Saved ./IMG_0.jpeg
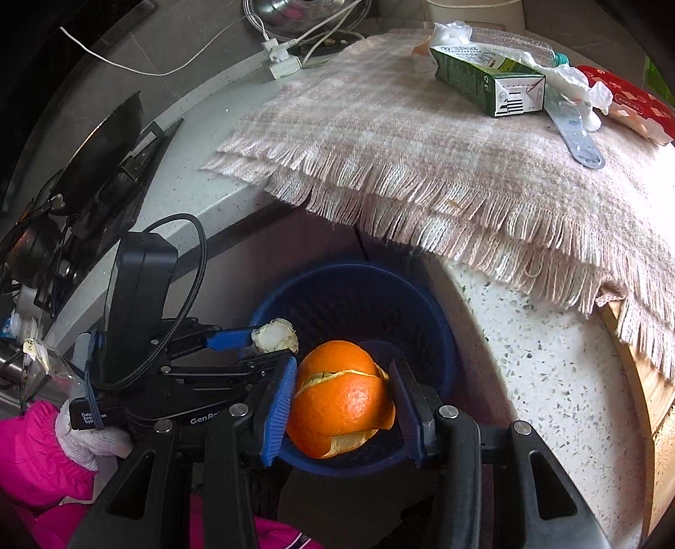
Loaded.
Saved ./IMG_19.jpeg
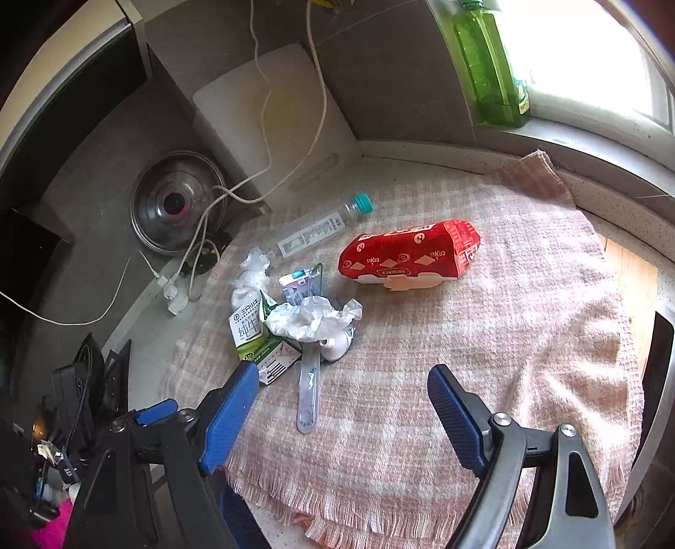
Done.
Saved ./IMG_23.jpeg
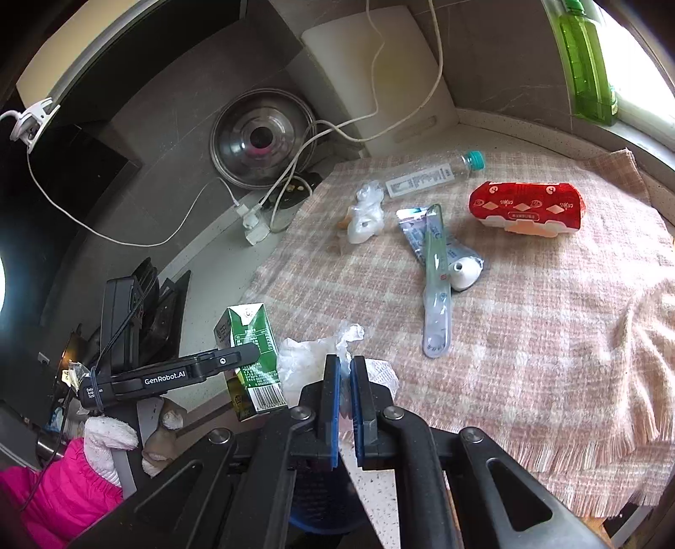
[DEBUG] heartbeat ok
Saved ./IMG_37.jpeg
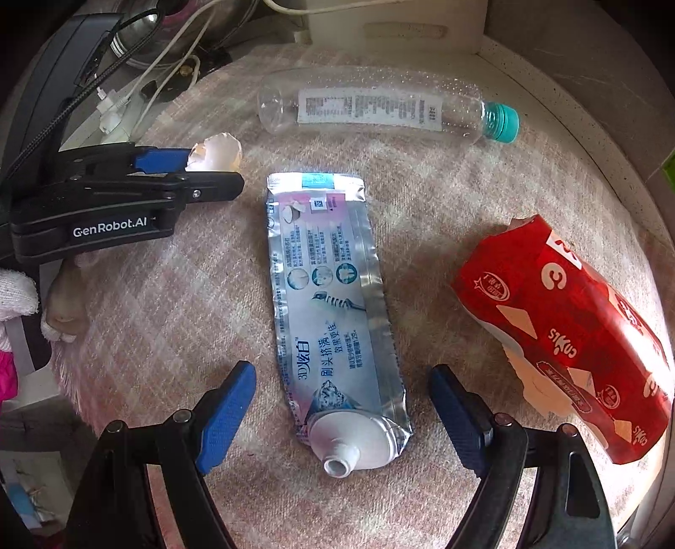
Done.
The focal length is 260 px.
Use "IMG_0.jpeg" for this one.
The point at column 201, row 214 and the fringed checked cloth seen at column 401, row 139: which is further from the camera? point at column 201, row 214
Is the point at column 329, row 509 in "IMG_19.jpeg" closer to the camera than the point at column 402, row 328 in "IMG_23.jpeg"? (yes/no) yes
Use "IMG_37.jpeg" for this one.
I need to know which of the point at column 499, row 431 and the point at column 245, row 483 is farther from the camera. point at column 245, row 483
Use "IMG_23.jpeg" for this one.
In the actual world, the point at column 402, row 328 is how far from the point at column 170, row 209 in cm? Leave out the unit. 75.8
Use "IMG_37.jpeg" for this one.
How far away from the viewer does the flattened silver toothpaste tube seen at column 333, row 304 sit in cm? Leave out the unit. 13.4
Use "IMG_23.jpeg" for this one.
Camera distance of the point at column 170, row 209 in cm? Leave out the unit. 64.5
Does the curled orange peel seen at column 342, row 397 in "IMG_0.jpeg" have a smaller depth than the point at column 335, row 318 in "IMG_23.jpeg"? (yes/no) yes
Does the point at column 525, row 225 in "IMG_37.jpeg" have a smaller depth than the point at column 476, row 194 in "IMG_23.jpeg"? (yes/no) yes
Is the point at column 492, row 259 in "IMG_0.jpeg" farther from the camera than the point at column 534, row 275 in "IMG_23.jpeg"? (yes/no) no
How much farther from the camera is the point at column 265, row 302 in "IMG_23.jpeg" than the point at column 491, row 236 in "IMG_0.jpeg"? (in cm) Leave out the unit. 28.1
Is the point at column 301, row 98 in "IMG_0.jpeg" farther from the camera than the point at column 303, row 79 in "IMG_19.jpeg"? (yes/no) no
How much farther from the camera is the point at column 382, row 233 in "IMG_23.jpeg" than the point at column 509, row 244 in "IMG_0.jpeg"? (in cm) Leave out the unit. 26.5
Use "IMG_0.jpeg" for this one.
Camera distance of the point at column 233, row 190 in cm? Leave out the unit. 19.9
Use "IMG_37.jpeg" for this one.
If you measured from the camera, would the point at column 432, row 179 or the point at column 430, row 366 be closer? point at column 430, row 366
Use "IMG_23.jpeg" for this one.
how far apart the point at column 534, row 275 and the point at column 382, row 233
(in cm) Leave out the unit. 22.4
